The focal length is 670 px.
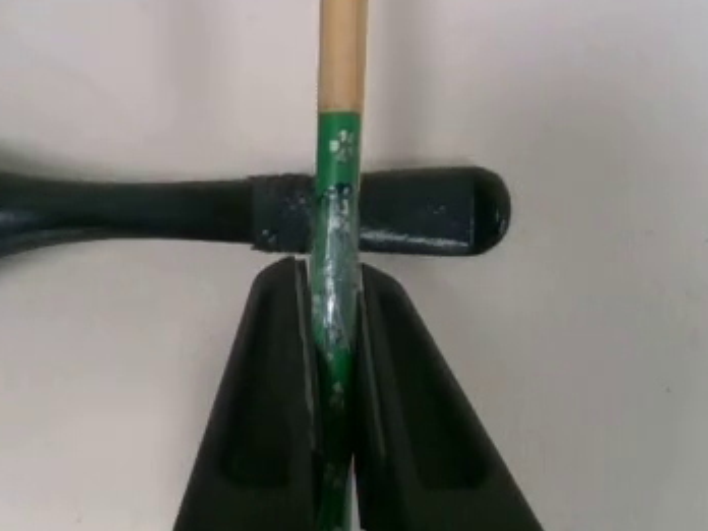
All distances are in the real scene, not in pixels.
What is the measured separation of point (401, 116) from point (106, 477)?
128mm

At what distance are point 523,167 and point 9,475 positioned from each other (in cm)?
16.1

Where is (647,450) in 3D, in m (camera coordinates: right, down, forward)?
(0.077, 0.050, 0.183)

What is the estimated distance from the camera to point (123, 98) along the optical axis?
0.182m

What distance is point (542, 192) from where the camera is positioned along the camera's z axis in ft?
0.570

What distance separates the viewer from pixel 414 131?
183 mm

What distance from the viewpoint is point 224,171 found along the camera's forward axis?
18.4 cm

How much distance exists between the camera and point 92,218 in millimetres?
159

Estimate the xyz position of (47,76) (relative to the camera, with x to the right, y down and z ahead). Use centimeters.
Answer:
(-8.5, -5.3, 18.0)

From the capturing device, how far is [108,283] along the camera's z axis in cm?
17.7

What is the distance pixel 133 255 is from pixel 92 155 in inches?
1.21

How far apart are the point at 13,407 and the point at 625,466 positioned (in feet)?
0.553

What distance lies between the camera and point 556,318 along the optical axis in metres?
0.178

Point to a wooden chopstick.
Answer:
(338, 39)

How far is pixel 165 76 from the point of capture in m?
0.183
